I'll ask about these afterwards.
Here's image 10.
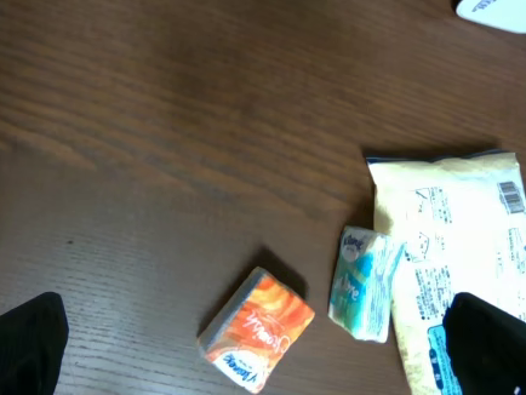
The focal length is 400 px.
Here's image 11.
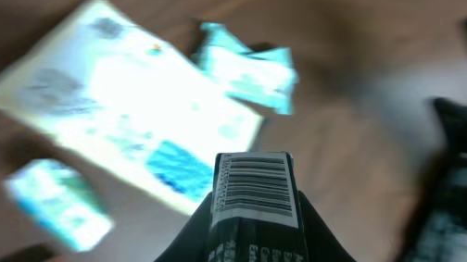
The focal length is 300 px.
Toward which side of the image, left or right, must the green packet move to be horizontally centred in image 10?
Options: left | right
left
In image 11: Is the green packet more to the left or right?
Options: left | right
left
